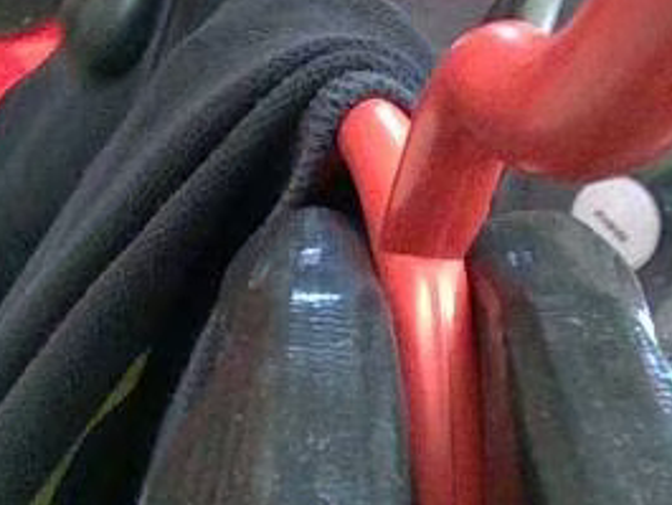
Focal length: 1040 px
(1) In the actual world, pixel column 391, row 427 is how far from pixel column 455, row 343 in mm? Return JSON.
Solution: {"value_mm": 12}
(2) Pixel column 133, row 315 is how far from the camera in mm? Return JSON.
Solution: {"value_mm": 98}
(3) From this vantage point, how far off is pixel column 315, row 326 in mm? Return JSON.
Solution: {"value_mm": 65}
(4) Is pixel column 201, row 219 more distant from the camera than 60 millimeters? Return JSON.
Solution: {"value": true}
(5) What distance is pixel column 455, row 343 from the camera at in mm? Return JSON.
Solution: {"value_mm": 70}
